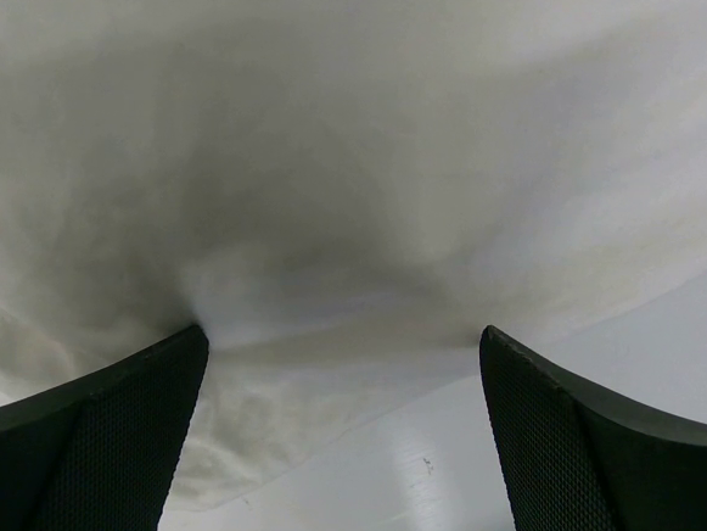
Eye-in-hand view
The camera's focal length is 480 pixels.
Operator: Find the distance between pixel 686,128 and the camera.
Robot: 14 cm
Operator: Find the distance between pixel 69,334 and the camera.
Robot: 14 cm
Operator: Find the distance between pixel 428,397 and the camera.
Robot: 19 cm
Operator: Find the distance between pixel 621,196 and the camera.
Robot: 15 cm
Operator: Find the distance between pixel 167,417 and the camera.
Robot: 12 cm
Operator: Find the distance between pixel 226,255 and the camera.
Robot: 13 cm
